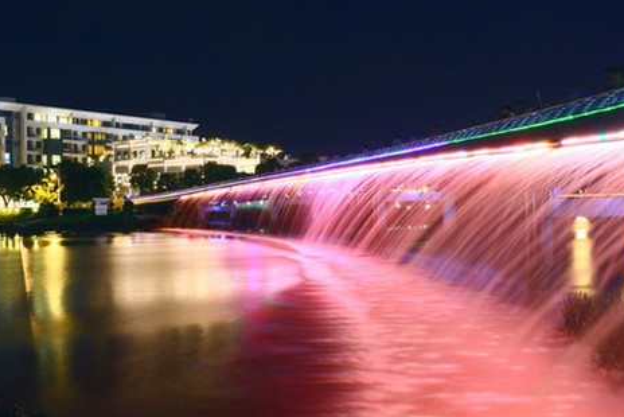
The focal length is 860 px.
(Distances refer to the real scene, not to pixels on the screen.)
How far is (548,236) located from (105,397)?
19907mm

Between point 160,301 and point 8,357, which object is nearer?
point 8,357

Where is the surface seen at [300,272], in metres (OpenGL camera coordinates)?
(-0.36, -2.00, -27.08)

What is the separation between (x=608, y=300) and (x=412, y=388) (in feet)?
15.2

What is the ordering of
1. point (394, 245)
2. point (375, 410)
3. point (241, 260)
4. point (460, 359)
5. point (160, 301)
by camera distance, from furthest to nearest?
point (394, 245) → point (241, 260) → point (160, 301) → point (460, 359) → point (375, 410)

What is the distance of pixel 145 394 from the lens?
33.0ft

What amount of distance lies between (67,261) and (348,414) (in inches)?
1039

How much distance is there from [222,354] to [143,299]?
26.3 feet

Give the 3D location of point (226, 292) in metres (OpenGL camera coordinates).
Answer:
(-2.10, -2.07, -21.17)

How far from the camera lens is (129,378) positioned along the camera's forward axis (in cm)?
1100

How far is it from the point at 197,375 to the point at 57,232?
58.8 metres

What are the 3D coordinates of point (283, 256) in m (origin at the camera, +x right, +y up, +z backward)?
(-1.20, -1.98, -35.73)

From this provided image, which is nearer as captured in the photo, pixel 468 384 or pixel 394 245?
pixel 468 384

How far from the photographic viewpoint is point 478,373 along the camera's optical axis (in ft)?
36.4

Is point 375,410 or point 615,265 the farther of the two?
point 615,265

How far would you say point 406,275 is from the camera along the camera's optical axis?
25.4 m

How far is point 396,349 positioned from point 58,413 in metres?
5.44

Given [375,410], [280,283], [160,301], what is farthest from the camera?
[280,283]

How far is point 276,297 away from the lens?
19716 mm

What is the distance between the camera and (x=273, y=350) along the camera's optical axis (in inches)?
504

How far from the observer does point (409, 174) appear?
37067 millimetres

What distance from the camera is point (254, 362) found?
11895 mm

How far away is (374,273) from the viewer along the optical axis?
85.7 ft
